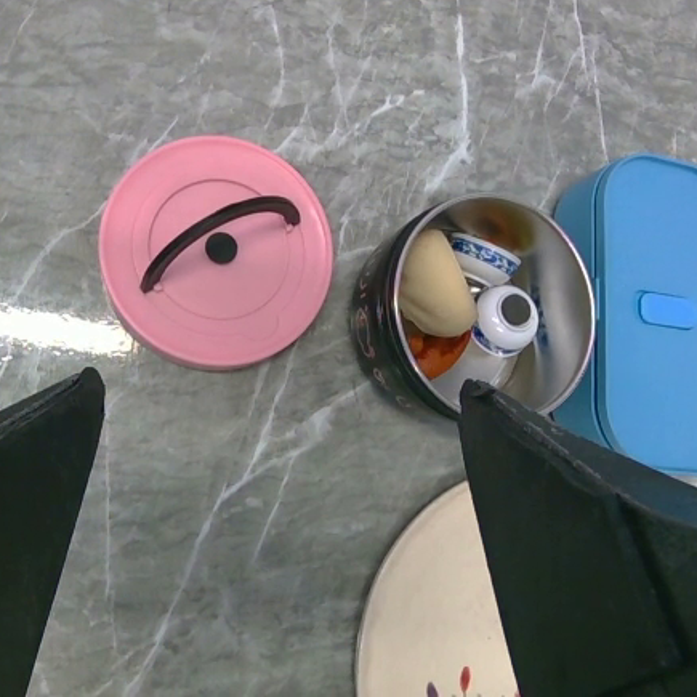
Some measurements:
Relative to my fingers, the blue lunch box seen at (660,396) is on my right.
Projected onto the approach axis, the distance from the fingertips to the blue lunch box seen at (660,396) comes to 11.1 cm.
